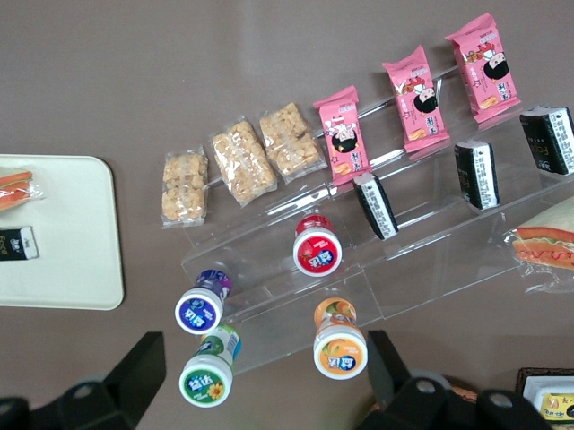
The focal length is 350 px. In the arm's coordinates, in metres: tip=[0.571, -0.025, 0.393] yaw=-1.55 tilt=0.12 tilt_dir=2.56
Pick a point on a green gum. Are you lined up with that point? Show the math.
Green gum: pixel (207, 377)
Where the gripper would land: (302, 193)
Gap right in the picture: about -0.093 m
Gap up in the picture: about -0.158 m
Picture right, in the arm's axes = (cos(yaw), sin(yaw)) = (cos(-1.55), sin(-1.55)) = (0.021, -1.000)
Picture up, in the arm's axes = (-sin(yaw), cos(yaw)) = (1.000, 0.021)
Move = gap right * picture right + gap up * picture up = -0.093 * (0.021, -1.000) + (-0.158) * (1.000, 0.021) = (-0.160, 0.090) m
New position = tip + move = (0.571, -0.025) + (-0.160, 0.090) = (0.411, 0.065) m
Distance to move = sqrt((-0.160)^2 + 0.090^2) = 0.184 m
Lined up (within 0.02 m)? 0.184 >= 0.02, so no
